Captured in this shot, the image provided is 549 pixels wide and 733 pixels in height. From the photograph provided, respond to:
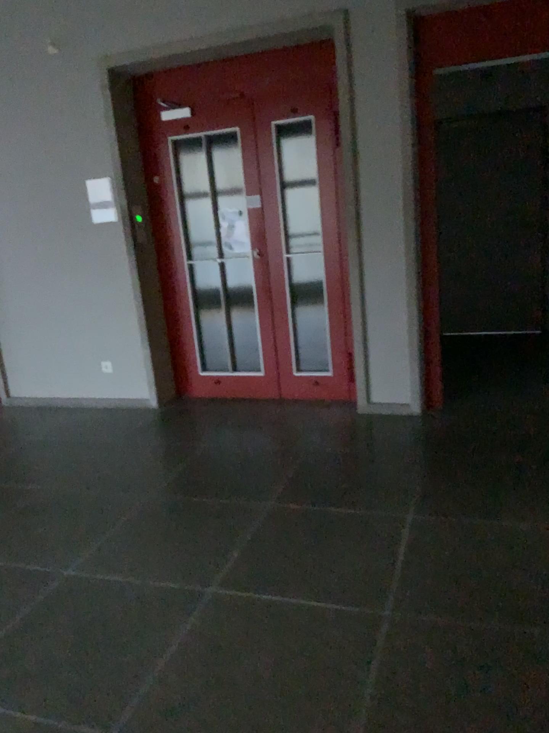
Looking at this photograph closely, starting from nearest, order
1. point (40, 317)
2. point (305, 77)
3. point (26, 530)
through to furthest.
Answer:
point (26, 530)
point (305, 77)
point (40, 317)

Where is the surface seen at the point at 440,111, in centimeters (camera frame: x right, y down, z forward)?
(109, -161, 397)

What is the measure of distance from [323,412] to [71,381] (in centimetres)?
211

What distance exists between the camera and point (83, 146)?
14.3 feet

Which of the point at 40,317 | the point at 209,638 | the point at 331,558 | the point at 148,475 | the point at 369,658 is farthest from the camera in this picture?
the point at 40,317

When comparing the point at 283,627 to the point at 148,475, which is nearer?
the point at 283,627

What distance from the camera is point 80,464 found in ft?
12.2

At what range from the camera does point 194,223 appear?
14.9 ft

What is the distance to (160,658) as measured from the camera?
200 centimetres

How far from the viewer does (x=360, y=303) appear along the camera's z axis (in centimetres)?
398

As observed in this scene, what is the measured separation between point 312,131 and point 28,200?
2.21 m

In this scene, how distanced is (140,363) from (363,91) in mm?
2475

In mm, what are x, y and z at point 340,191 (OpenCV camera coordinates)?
(442, -1097, 4020)

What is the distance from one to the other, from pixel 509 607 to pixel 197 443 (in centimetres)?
221

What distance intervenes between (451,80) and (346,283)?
1.41m

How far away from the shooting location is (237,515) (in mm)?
2906

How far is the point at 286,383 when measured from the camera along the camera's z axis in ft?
14.8

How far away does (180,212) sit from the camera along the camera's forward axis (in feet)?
15.0

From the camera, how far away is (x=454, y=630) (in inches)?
79.0

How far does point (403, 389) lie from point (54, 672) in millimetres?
2694

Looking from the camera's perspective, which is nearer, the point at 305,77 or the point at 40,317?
the point at 305,77

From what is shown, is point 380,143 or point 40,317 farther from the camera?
point 40,317

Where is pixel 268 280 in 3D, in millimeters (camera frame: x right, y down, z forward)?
(-32, -556, 4363)
